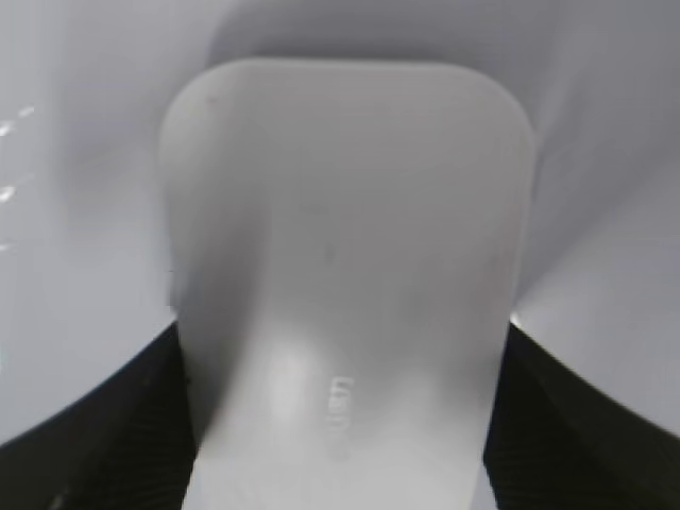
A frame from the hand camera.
What's the z-distance of the eraser at pixel (346, 287) from the camera? Use a full sentence.
The estimated depth of the eraser at pixel (346, 287) from the camera is 105 mm.
How far is the surface at (610, 61) from where the picture was taken? Use a full sentence.
The surface at (610, 61) sits 104 mm from the camera.
Looking at this photo, what's the depth of the surface at (60, 325)? Use a full sentence.
The depth of the surface at (60, 325) is 146 mm.
